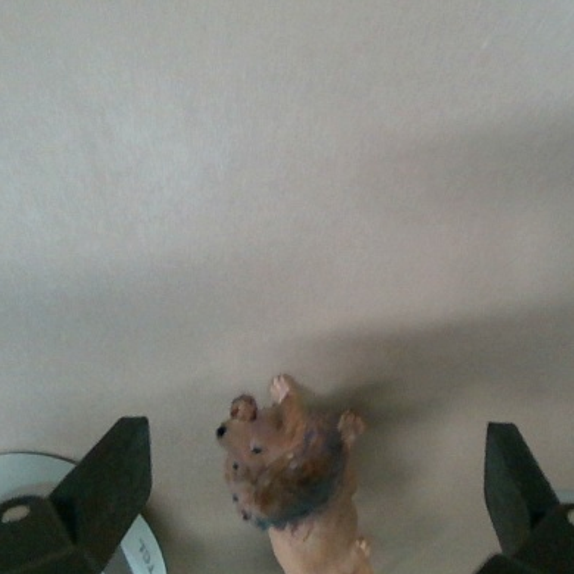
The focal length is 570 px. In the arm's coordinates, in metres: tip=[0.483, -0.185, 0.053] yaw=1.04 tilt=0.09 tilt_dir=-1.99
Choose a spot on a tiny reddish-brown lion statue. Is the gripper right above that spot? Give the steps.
Tiny reddish-brown lion statue: pixel (295, 487)
Going straight down, the gripper lands at: (321, 449)
Error right in the picture ≈ -0.007 m
Error up in the picture ≈ -0.009 m
Picture right, in the arm's axes = (cos(yaw), sin(yaw)) = (cos(1.04), sin(1.04)) = (0.506, 0.862)
Picture up, in the arm's axes = (-sin(yaw), cos(yaw)) = (-0.862, 0.506)
Move = error right × picture right + error up × picture up = -0.007 × (0.506, 0.862) + (-0.009) × (-0.862, 0.506) = (0.004, -0.011) m
Target = tip + move = (0.483, -0.185) + (0.004, -0.011) = (0.487, -0.196) m
Distance to move = √(0.004² + (-0.011)²) = 0.012 m
Lined up (within 0.02 m)? 0.012 < 0.02, so yes
